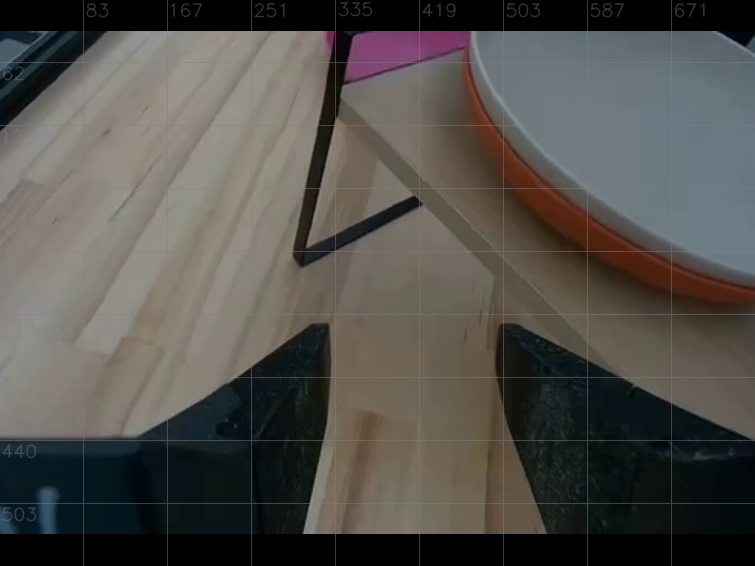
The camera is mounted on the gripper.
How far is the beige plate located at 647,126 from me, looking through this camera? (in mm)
243 millimetres
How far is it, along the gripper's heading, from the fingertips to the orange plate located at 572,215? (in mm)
79 millimetres
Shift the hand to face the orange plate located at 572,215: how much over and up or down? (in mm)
Right: 61 millimetres, then up: 12 millimetres
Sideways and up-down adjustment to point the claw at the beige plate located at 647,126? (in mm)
Right: 124 millimetres, then up: 38 millimetres
